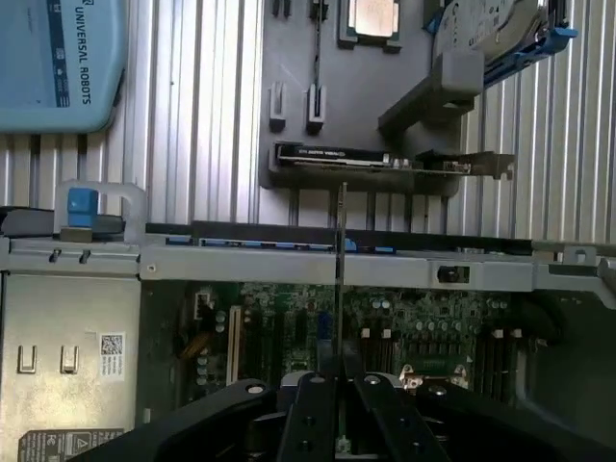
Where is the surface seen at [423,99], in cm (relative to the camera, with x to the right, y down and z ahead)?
(8.6, -10.1, 28.0)

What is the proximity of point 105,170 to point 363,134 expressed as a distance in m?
0.248

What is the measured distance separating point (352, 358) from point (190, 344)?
0.611 ft

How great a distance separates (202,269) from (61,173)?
23.7 centimetres

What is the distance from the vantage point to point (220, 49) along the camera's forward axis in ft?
1.200

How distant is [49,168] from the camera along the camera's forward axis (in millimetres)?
343

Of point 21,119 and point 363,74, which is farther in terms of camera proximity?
point 363,74

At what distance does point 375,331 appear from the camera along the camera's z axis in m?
0.363

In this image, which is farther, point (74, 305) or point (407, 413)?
point (74, 305)

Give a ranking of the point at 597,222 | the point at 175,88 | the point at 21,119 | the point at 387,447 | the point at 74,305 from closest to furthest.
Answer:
the point at 387,447, the point at 74,305, the point at 21,119, the point at 175,88, the point at 597,222

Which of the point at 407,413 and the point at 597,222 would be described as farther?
the point at 597,222

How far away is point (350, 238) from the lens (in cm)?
36.9

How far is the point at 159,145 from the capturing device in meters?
0.357

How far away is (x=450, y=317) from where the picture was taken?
1.244ft

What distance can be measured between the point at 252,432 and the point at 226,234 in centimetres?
26.9

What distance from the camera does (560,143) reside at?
420 millimetres

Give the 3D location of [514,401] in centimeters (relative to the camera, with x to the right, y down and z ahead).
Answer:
(21.4, 17.2, 38.7)

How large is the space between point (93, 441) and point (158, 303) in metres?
0.079

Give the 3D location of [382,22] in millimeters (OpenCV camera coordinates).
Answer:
(73, -207, 365)

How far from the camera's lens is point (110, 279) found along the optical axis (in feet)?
0.645

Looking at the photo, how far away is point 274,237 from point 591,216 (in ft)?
1.181

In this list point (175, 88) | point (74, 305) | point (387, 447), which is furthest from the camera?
point (175, 88)

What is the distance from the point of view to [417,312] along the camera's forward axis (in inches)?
14.74
